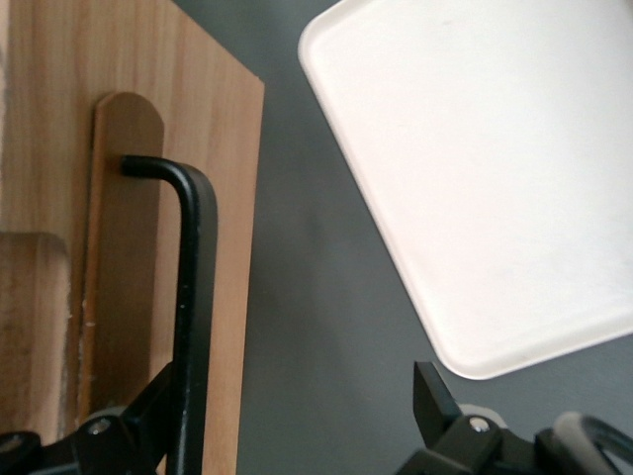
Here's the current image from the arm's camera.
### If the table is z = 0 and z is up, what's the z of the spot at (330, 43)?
It's 0 mm up.

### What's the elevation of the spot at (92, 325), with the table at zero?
It's 291 mm up.

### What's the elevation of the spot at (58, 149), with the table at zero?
It's 301 mm up.

